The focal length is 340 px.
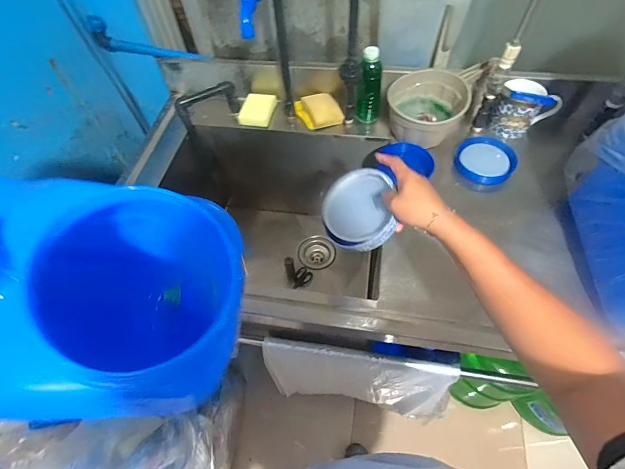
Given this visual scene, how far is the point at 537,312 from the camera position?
35.8 centimetres

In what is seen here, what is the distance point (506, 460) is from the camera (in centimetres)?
134.6

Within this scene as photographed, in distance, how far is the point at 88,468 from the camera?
703mm

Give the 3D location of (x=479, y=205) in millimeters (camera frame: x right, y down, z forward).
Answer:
(380, -65, 779)

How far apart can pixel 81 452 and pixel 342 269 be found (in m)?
0.75

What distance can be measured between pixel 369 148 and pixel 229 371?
3.148 feet

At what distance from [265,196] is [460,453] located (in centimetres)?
127.7

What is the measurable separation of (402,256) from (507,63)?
0.44m

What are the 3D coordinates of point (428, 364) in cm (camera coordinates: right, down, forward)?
(28.3, 31.6, 83.6)

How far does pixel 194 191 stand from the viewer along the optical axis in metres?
1.01

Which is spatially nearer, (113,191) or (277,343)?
(113,191)

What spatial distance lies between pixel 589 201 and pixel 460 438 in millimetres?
1186

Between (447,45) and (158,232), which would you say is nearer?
(158,232)

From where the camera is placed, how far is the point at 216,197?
43.57 inches

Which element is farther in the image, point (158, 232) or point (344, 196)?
point (344, 196)

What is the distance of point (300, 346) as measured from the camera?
88.0 cm

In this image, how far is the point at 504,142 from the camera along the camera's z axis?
809mm

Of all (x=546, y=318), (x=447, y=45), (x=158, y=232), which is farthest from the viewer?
(x=447, y=45)

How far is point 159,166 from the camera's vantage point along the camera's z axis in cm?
82.0

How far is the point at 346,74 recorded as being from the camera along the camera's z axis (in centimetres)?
76.1

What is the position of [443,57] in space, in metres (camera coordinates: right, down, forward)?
(0.325, -0.440, 0.854)

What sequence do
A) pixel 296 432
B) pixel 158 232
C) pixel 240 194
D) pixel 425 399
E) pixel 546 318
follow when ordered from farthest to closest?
pixel 296 432, pixel 240 194, pixel 425 399, pixel 546 318, pixel 158 232

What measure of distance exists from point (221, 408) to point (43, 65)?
103.0 cm
